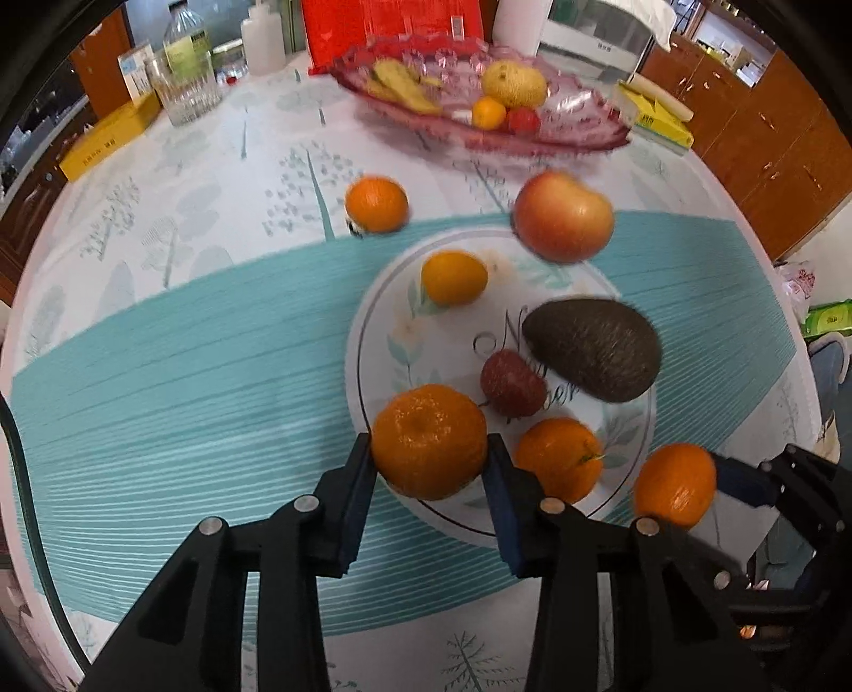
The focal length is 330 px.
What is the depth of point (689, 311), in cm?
22.0
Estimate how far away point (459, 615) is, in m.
0.13
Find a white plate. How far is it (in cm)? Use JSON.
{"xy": [406, 342], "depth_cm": 18.1}
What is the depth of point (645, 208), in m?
0.26
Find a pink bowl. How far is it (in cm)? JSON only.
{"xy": [578, 121], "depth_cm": 24.0}
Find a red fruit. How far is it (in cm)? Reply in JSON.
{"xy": [516, 393], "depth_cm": 14.6}
